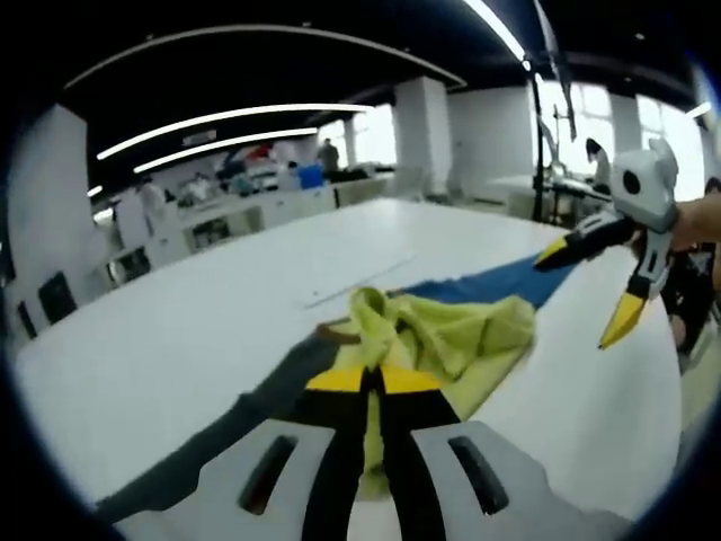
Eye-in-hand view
camera proximity pixel 532,102 vs pixel 446,272 ... pixel 446,272
pixel 293,294 to pixel 313,105 straight line ... 17.5 ft
pixel 337,425 / pixel 532,102 distance ... 16.7 ft
